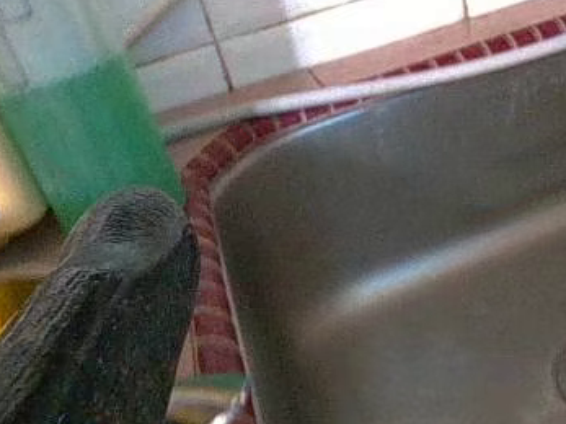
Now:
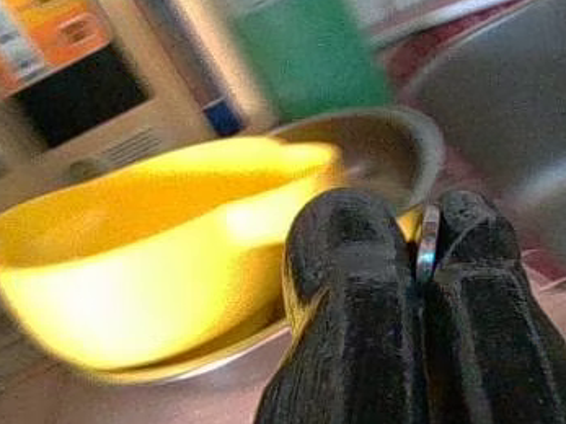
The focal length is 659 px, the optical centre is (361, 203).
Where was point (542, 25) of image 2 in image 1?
[375, 130]
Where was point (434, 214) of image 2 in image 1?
on the gripper
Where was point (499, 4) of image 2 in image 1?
[333, 102]
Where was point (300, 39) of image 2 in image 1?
[67, 130]
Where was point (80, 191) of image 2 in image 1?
out of view
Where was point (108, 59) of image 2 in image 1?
out of view
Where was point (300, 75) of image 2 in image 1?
[66, 169]
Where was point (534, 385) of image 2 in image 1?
on the gripper
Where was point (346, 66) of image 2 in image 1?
[125, 163]
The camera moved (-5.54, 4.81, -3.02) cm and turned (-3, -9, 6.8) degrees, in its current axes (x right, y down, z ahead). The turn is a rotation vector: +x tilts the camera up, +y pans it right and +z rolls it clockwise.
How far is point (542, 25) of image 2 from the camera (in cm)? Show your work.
Match in image 1: (375, 130)
Lens distortion: small
Without the rotation = (375, 130) rotated by (3, 9, -6.8) degrees = (469, 86)
Parallax in x = 469 - 542 = -73 px
Pixels from centre = 469 - 361 = 108 px
Depth = (focal length · move right - pixels from centre · move ahead) / parallax = (659 · (-5.54) - 108 · (-3.02)) / (-73) = (-3650.86 - (-326.16)) / (-73) = -3324.7 / (-73) = 45.5 cm
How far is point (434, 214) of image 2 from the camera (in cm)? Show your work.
Match in image 1: it moves with the camera, so can't triangulate
Estimated depth ≈ 9.8 cm
